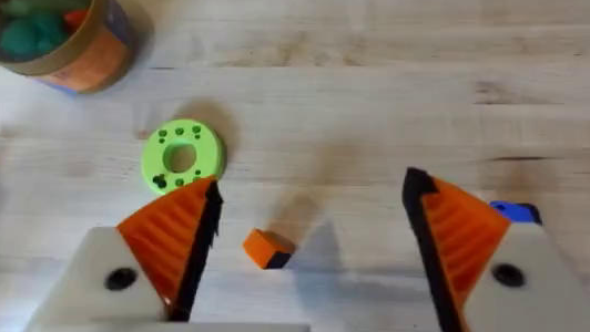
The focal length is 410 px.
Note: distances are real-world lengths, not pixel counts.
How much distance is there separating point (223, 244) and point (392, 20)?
0.319 meters

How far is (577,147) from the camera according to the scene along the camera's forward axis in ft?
1.307

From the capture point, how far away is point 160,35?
0.523 m

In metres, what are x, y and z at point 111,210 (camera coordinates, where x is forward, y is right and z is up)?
(0.463, -0.207, -0.051)

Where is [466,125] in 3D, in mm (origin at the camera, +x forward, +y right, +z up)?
(423, 180, 43)

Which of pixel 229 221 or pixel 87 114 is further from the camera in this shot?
pixel 87 114

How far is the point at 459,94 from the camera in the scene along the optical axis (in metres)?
0.434

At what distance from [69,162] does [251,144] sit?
0.223 m

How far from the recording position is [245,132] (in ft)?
1.521

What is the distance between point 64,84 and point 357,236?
359 mm

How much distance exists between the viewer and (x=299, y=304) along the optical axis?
1.313 ft

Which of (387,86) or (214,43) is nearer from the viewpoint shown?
(387,86)

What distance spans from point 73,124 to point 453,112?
1.463 ft

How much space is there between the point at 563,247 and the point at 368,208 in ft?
0.606

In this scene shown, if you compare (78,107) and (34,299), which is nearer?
(34,299)

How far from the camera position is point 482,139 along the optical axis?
41.6 centimetres

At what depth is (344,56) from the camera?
47.1 cm

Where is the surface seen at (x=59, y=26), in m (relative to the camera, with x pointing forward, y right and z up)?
(0.429, -0.244, 0.146)

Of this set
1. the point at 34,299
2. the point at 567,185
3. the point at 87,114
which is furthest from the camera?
the point at 87,114

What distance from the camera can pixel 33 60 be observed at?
40.8cm

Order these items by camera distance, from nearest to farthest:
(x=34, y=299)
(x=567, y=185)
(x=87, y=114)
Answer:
(x=567, y=185) → (x=34, y=299) → (x=87, y=114)

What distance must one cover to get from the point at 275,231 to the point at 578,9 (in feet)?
1.336

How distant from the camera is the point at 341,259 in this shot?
1.333ft
